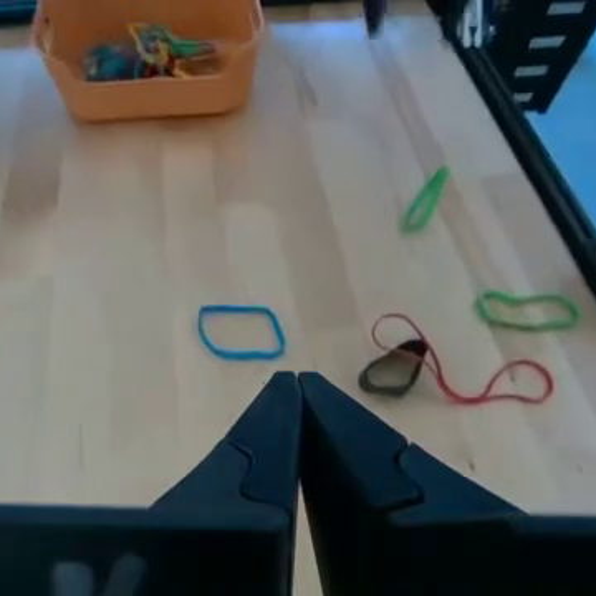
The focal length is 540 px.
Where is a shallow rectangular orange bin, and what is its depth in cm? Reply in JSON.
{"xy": [76, 24], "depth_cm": 55.1}
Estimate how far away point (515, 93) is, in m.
0.756
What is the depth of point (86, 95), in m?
0.488
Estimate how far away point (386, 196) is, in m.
0.469
